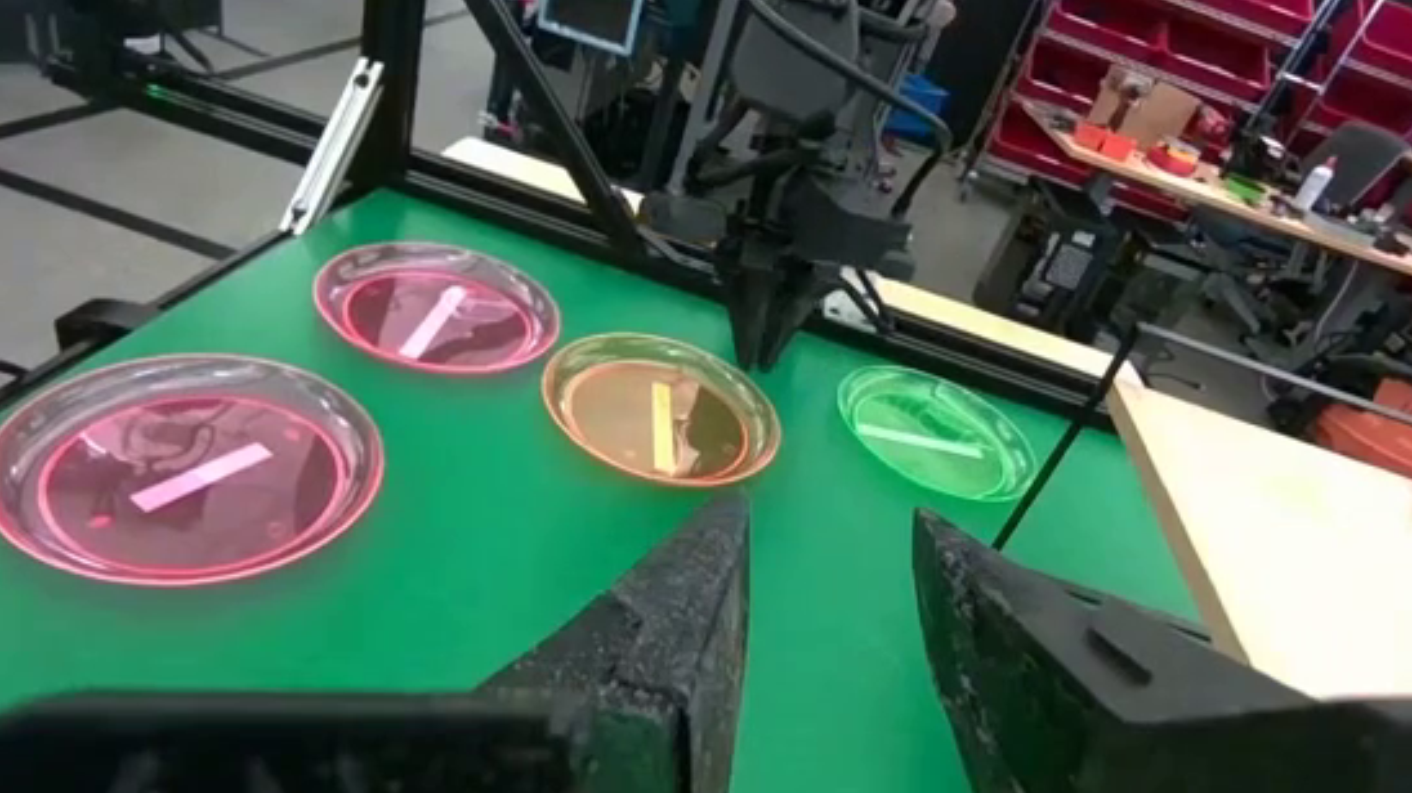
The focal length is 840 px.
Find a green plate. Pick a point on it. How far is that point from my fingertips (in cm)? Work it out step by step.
Where the fingertips would meet: at (821, 520), depth: about 10.9 cm
Green plate: at (931, 428), depth: about 62.9 cm
Ahead = object depth - fingertip depth = 62.9 - 10.9 = 52.0 cm
Right of the fingertips: about 13.3 cm
Down from the fingertips: about 1.9 cm
Straight-line distance = sqrt(ahead^2 + right^2 + down^2) = sqrt(52.0^2 + 13.3^2 + 1.9^2) = 53.7 cm
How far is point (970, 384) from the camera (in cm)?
70.9
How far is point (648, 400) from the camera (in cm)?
54.6
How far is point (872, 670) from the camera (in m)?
0.42
